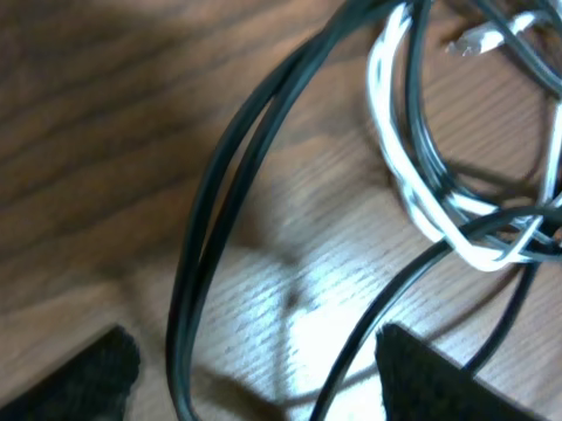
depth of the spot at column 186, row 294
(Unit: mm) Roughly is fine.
Roughly 125 mm.

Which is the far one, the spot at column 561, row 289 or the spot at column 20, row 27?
The spot at column 561, row 289.

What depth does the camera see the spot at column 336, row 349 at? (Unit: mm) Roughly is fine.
Roughly 146 mm.

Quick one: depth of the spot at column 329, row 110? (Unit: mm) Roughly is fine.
Roughly 132 mm.

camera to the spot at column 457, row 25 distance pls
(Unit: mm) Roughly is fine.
Roughly 140 mm.

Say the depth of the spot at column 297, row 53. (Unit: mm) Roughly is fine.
Roughly 127 mm.

